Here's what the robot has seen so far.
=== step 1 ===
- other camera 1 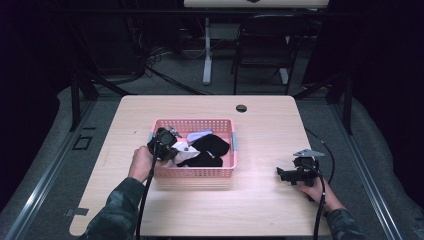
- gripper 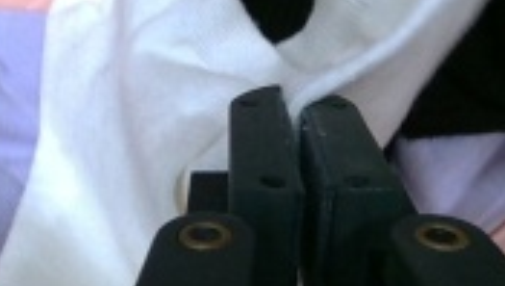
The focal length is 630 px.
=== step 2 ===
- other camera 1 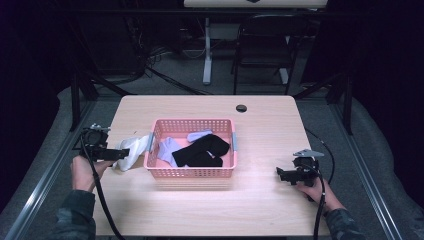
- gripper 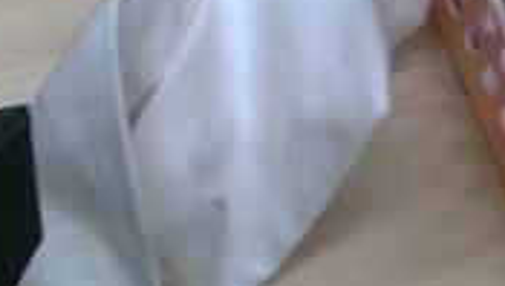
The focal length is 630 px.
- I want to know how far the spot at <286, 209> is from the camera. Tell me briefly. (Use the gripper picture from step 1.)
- 85 millimeters or so.
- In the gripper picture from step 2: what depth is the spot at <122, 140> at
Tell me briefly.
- Roughly 163 millimeters from the viewpoint.
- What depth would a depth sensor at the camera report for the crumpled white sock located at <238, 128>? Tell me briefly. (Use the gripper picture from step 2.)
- Depth: 192 millimeters.
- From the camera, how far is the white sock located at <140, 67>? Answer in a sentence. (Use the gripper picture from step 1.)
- Its depth is about 157 millimeters.
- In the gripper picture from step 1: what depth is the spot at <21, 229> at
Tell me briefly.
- About 165 millimeters.
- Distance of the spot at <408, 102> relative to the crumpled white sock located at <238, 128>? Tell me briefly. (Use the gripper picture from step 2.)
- Estimated: 75 millimeters.
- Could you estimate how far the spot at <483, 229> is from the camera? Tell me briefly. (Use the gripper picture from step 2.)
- Estimated at 220 millimeters.
